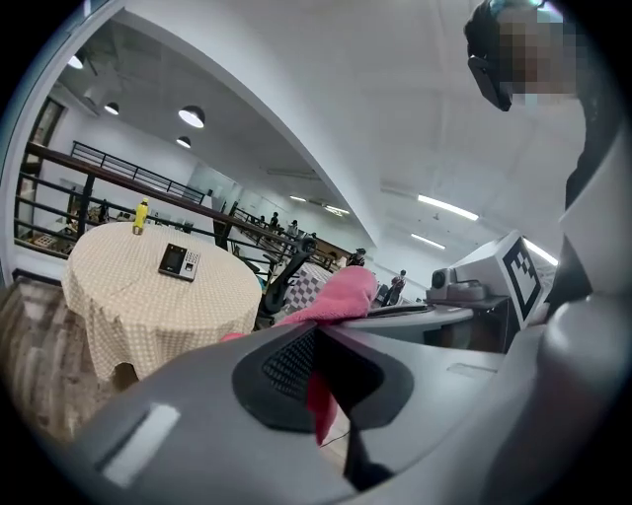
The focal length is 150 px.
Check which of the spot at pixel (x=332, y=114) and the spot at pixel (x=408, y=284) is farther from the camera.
the spot at pixel (x=408, y=284)
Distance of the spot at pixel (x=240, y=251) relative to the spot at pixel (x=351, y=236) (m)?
5.18 meters
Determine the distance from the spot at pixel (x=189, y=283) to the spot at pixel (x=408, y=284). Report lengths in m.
7.15 meters
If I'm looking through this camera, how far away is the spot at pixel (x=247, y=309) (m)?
0.64 meters
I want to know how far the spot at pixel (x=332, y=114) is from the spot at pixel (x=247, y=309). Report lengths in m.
2.89 meters
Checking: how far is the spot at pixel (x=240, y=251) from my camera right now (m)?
6.14 meters
